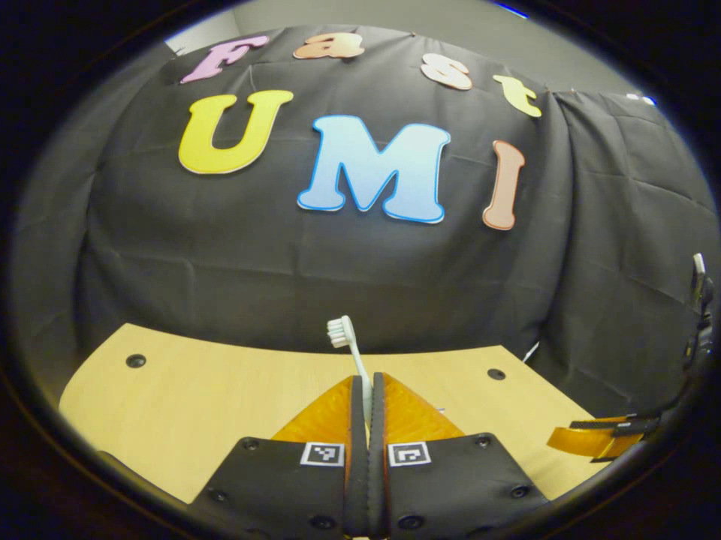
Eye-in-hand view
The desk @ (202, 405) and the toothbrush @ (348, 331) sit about 44.1cm from each other.
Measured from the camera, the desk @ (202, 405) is 33.7cm away.
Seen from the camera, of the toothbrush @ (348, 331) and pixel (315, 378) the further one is pixel (315, 378).
